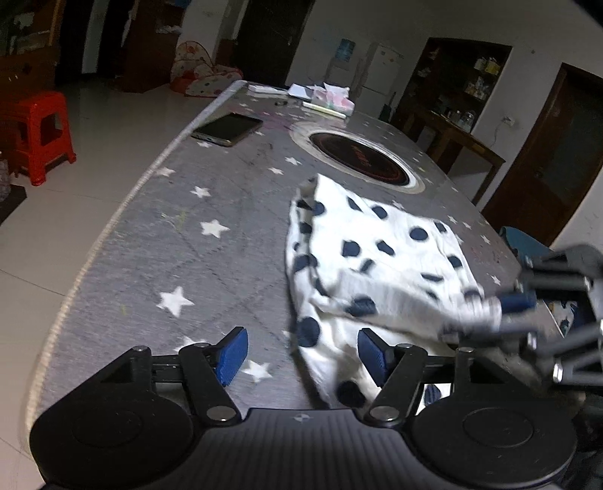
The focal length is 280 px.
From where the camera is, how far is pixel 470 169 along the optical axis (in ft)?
8.293

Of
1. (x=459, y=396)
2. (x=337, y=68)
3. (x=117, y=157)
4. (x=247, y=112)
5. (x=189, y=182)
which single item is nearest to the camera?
(x=459, y=396)

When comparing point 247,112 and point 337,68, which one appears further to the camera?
point 337,68

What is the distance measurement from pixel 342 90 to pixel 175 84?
10.425ft

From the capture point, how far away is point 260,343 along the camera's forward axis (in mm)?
186

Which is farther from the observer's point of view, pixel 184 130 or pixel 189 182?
pixel 184 130

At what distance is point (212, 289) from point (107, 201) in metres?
1.377

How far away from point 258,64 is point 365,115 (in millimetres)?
3942

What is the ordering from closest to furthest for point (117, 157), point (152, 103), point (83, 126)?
point (117, 157) < point (83, 126) < point (152, 103)

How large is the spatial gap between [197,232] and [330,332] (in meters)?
0.149

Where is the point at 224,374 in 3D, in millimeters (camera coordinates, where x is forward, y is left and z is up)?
(101, 31, -42)

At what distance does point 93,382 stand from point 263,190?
297mm

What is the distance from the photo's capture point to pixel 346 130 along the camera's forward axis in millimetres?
698

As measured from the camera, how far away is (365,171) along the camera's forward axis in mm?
507

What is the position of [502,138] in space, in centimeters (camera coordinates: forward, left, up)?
(205.1, -197.9, 125.7)

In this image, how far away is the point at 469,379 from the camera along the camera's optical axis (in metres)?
0.067

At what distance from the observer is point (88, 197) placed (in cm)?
112.8

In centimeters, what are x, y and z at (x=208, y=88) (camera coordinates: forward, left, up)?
(271.5, 111.6, 209.7)

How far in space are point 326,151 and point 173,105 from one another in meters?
2.754

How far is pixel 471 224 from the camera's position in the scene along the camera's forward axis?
510 millimetres

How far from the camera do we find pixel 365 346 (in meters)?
0.123

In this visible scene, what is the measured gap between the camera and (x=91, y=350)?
0.137 metres
